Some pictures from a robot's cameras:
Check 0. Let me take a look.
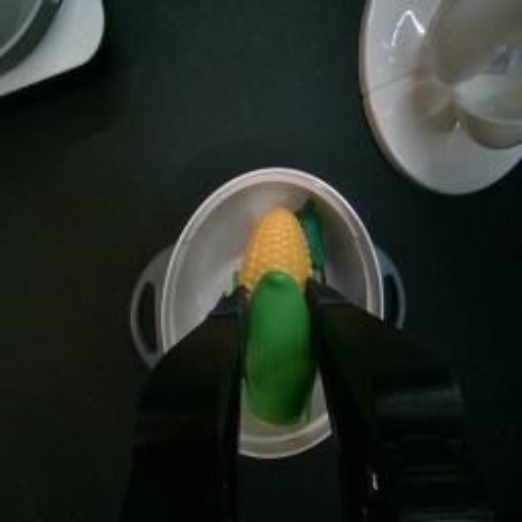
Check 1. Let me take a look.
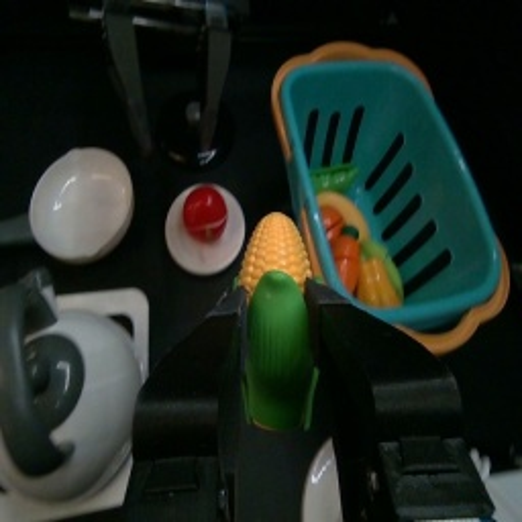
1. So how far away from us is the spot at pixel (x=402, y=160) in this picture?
39.7 cm
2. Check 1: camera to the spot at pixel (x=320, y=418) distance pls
34.1 cm
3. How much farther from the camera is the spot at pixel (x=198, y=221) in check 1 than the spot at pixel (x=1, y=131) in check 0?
17.3 cm
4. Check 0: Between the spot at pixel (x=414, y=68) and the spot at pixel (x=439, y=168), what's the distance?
5.1 cm
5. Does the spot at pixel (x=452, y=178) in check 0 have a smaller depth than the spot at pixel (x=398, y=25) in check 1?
Yes
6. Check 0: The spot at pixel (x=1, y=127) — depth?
19.2 cm
